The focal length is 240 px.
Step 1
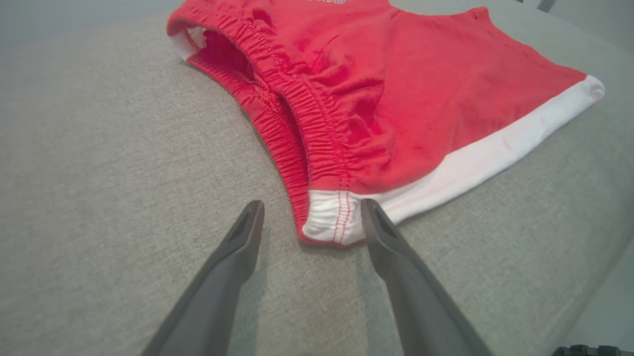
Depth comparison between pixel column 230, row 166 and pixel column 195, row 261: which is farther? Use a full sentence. Of pixel column 230, row 166 and pixel column 195, row 261, the more remote from the camera is pixel column 230, row 166.
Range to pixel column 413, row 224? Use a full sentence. The distance from the camera to pixel column 413, row 224 is 5.0 in.
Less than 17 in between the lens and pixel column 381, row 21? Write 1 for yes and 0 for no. 1
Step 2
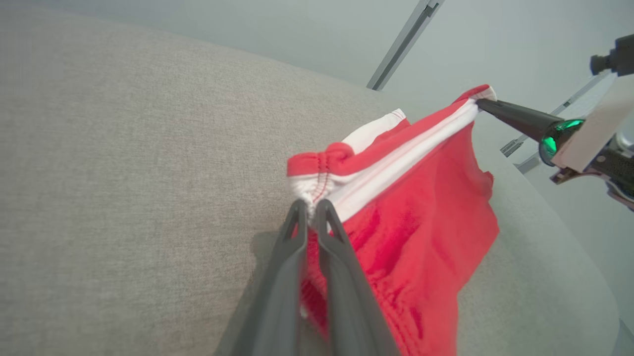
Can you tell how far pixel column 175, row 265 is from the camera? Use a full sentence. The distance from the camera to pixel column 175, row 265 is 4.7 in.
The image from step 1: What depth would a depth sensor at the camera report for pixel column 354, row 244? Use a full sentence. Pixel column 354, row 244 appears at a camera distance of 4.6 in.
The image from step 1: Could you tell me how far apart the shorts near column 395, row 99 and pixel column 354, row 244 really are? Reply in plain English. Straight-line distance, the shorts near column 395, row 99 to pixel column 354, row 244: 4.4 in.
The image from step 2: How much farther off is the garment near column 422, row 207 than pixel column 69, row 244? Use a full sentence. With pixel column 69, row 244 set to zero depth, the garment near column 422, row 207 sits at 4.0 in.
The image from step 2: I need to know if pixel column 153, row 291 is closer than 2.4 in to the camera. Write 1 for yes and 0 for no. 0
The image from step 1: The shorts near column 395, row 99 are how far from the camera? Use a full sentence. The camera sees the shorts near column 395, row 99 at a depth of 6.7 in.
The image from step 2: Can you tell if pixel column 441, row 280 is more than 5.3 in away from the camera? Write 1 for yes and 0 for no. 1
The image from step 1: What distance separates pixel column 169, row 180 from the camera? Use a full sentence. Along the camera's viewing axis, pixel column 169, row 180 is 4.8 in out.
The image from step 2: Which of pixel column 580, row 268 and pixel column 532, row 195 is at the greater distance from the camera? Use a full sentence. Between pixel column 580, row 268 and pixel column 532, row 195, the one lying at greater depth is pixel column 532, row 195.
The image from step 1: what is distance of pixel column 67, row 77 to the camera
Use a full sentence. Along the camera's viewing axis, pixel column 67, row 77 is 6.7 in out.
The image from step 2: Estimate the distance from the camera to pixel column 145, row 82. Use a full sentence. Pixel column 145, row 82 lies at roughly 7.4 in from the camera.
